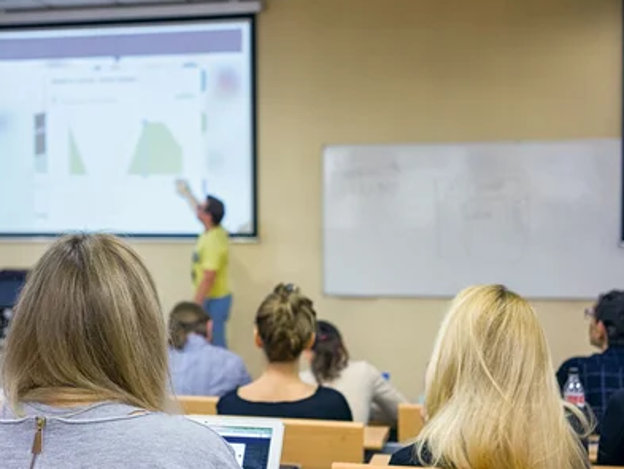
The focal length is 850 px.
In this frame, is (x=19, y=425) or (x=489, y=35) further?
(x=489, y=35)

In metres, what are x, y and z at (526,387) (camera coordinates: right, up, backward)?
(0.47, -0.33, -1.89)

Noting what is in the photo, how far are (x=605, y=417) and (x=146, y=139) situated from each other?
462 cm

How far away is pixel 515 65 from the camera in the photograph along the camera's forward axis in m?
6.00

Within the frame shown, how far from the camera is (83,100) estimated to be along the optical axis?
6.53 metres

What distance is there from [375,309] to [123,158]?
2240 mm

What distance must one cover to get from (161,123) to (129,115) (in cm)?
26

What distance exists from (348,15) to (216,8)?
0.97 m

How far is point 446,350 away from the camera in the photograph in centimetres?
195

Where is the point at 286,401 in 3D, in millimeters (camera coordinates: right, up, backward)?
(-84, -550, -2798)

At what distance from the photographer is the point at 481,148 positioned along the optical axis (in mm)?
6040

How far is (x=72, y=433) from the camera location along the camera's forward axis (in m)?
1.26

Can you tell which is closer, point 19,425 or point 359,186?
point 19,425

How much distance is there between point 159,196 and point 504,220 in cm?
255

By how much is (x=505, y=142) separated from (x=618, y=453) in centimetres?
375

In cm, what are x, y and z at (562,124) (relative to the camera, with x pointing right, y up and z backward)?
(173, 76, -596)

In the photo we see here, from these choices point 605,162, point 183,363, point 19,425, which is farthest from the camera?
point 605,162

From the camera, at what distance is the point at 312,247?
20.6 ft

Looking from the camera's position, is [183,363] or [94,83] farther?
[94,83]

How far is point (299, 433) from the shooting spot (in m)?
2.47

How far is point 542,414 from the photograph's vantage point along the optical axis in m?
1.89

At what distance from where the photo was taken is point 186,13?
20.7 ft

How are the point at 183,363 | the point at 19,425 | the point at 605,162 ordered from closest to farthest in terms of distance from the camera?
the point at 19,425, the point at 183,363, the point at 605,162
